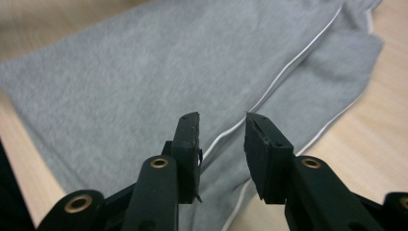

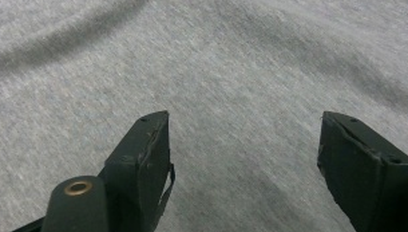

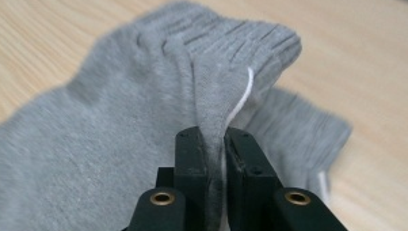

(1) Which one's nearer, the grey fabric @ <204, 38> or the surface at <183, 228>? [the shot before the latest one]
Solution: the surface at <183, 228>
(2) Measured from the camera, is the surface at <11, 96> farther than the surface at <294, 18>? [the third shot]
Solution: no
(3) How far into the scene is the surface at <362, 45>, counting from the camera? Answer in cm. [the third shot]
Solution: around 26.9 centimeters
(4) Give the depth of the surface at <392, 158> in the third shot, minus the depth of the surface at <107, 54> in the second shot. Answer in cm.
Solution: 4.6 centimeters
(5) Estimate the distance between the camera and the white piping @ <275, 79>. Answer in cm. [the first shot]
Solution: around 19.2 centimeters
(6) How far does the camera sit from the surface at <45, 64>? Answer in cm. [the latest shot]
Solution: around 23.4 centimeters
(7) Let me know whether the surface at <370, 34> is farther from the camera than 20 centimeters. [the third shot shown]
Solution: yes
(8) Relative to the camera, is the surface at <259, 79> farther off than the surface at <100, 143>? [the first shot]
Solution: yes
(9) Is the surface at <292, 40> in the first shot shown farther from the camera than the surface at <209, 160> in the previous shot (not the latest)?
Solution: yes
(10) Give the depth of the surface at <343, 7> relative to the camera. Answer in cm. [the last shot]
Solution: around 30.3 centimeters
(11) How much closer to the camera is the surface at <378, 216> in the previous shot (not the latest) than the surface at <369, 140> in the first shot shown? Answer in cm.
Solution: 10.0 centimeters
